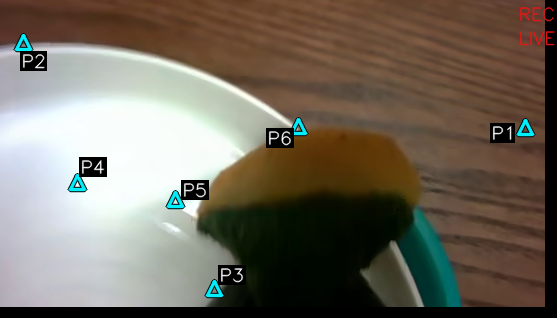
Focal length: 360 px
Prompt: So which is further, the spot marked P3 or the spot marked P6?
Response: The spot marked P6

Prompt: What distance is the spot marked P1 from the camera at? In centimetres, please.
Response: 12.3 centimetres

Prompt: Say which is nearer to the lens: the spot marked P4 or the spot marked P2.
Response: The spot marked P4

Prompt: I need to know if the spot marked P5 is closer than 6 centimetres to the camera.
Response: No

